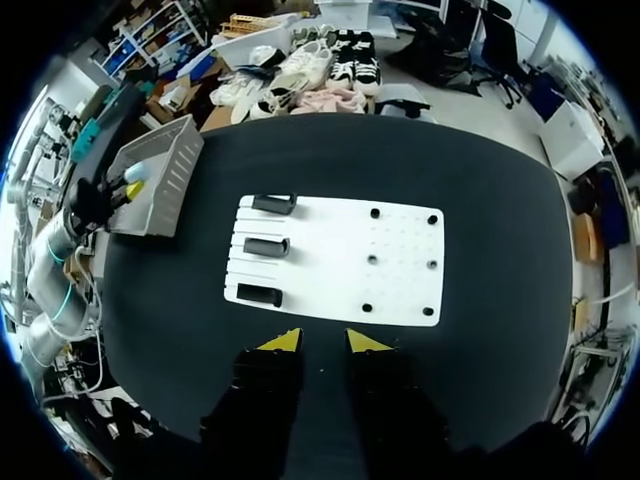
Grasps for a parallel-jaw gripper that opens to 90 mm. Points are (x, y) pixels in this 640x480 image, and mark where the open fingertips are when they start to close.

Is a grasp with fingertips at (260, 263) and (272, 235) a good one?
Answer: Yes

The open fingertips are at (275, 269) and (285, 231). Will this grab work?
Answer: Yes

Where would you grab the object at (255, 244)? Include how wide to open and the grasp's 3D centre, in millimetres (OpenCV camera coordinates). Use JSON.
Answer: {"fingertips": [[269, 265], [274, 234]], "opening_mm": 42, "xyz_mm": [-70, -1, 273]}

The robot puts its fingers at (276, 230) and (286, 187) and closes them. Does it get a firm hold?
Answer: Yes

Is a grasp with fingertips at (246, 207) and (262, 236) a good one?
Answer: No

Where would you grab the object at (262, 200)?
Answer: [[275, 222], [281, 194]]

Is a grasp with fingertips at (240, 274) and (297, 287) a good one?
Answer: No

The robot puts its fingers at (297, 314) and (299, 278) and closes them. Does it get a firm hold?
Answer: No

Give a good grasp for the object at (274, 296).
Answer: [[262, 309], [266, 278]]

